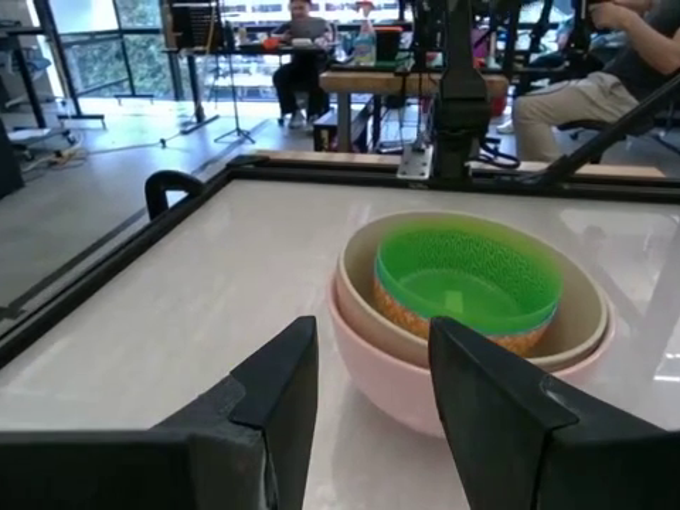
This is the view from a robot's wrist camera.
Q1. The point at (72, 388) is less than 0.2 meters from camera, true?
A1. No

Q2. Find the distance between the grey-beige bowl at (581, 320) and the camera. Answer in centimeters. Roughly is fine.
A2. About 29 centimeters

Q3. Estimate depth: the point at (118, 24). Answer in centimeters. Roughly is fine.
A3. About 418 centimeters

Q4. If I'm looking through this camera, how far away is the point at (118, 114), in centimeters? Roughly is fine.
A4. About 510 centimeters

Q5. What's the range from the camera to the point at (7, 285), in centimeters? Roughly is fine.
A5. About 201 centimeters

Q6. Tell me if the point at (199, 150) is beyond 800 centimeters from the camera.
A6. No

